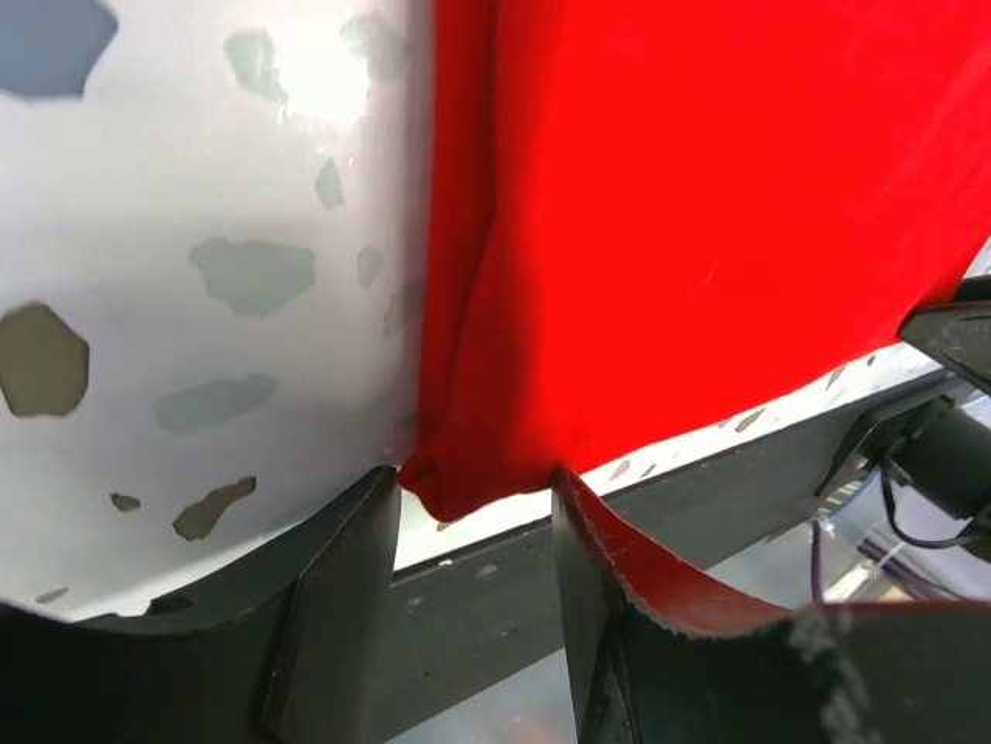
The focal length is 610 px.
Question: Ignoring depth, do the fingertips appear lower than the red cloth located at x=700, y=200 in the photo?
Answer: yes

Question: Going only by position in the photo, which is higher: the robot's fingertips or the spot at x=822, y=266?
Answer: the spot at x=822, y=266

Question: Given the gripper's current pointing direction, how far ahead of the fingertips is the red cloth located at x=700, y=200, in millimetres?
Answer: about 34 mm

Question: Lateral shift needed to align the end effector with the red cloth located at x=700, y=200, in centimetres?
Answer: right: 5.1 cm

